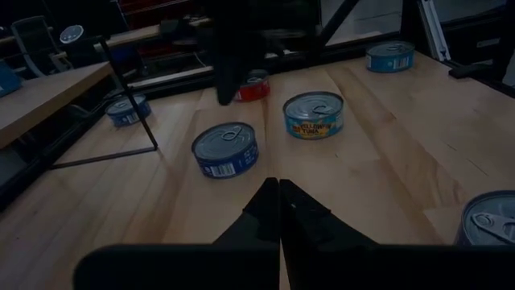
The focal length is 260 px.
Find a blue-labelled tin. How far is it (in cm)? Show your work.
Position in the image: (224, 147)
Opposite edges: (197, 160), (255, 140)
Span in the image = √((255 - 197)² + (160 - 140)²) = 61 px
Physical span ≈ 7.6 cm
Distance = focal length · physical span / span in the image = 260 · 7.6 / 61 = 32.4 cm
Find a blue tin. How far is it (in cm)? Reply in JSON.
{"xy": [390, 55], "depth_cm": 46.4}
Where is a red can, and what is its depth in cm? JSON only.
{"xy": [254, 89], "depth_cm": 48.8}
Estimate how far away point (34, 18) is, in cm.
252.1
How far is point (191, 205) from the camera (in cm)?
29.7
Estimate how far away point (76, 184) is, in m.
0.383
